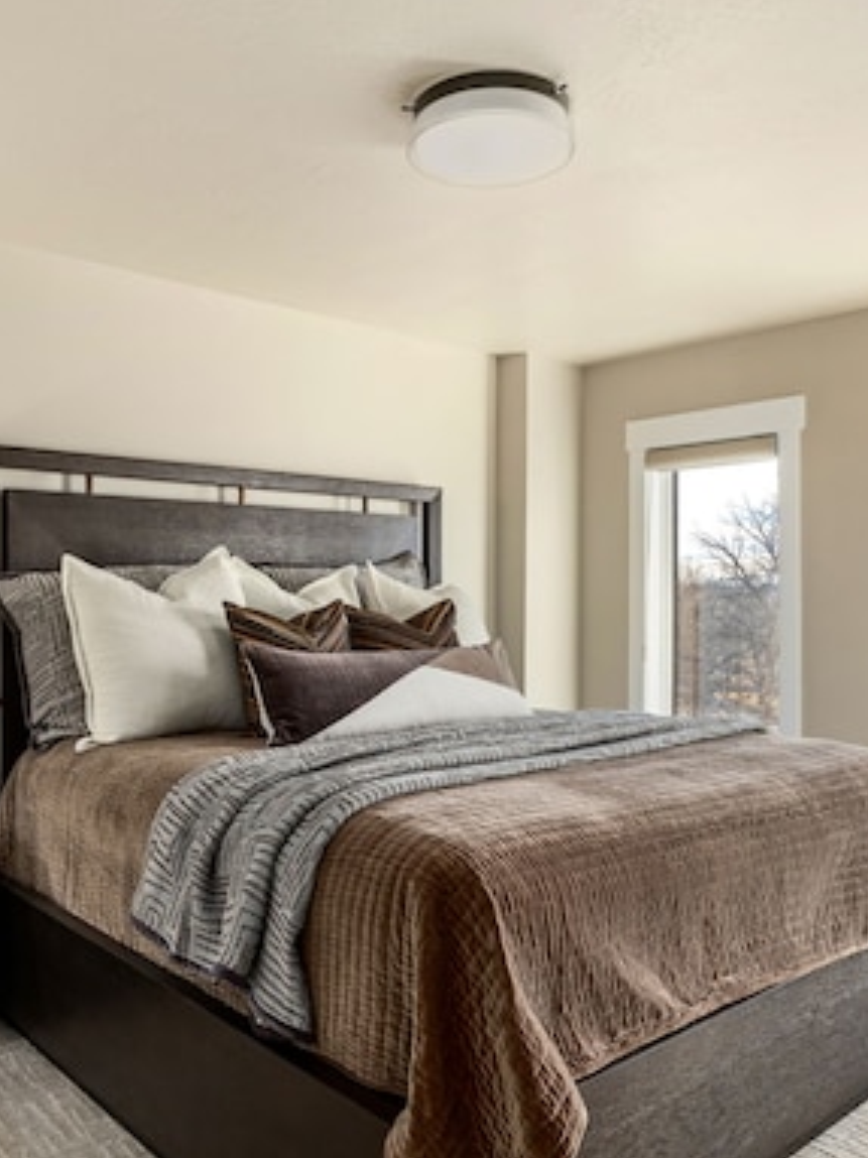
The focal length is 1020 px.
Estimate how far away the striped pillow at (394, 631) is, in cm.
340.6
